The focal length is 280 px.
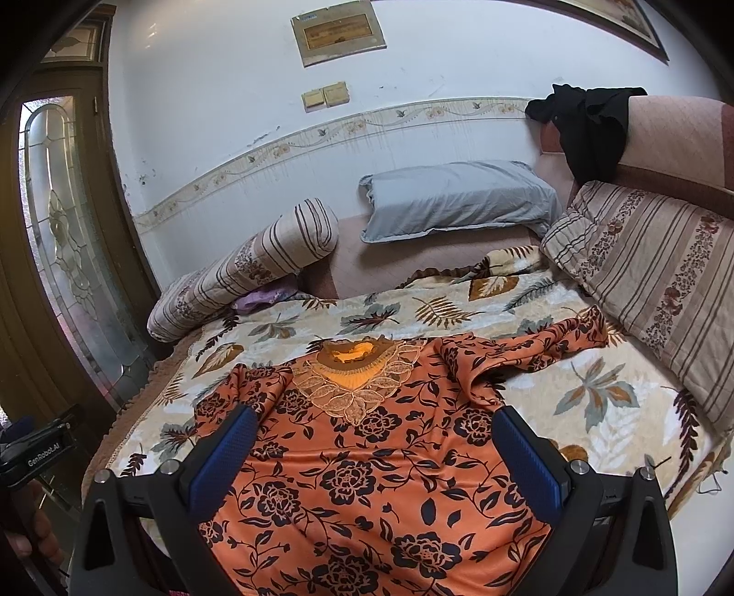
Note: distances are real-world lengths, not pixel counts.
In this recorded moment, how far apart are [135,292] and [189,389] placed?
2.592 ft

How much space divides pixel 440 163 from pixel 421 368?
813 mm

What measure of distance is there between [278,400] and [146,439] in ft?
1.176

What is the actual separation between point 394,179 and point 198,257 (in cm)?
95.8

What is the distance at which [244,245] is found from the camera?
2.476 ft

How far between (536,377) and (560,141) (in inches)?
31.62

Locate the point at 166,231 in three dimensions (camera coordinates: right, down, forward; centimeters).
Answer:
(-100.6, -44.9, 105.0)

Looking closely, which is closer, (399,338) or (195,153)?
(399,338)

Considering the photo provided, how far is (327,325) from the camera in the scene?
731 millimetres

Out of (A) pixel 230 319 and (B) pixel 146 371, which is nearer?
(A) pixel 230 319

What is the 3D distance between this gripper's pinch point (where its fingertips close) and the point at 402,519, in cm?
23.5

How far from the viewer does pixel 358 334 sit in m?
0.638

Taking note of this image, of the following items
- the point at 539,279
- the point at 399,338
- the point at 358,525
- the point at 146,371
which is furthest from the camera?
the point at 146,371

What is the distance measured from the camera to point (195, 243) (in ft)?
3.569

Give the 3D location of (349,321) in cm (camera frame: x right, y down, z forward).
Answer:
(-5.8, -0.5, 72.3)

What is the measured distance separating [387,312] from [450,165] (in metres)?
0.593

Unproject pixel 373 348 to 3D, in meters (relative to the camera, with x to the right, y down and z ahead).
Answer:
(0.002, 0.052, 0.575)

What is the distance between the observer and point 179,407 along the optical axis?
0.538 metres

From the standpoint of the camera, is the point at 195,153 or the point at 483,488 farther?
the point at 195,153

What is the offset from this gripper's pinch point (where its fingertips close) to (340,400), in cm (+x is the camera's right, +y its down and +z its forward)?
(-5.6, 9.8, 34.9)

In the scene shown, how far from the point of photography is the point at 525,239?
744 mm

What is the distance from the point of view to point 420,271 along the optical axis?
2.580ft

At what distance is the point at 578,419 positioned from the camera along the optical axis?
31.0cm

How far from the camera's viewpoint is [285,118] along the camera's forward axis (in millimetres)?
835

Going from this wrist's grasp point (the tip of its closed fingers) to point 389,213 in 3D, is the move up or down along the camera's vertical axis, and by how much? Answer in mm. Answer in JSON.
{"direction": "up", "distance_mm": 324}

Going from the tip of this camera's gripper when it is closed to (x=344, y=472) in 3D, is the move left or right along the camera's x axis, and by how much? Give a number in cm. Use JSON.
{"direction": "left", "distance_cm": 3.9}

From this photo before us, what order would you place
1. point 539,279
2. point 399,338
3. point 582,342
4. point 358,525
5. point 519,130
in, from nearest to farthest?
point 358,525 < point 582,342 < point 399,338 < point 539,279 < point 519,130
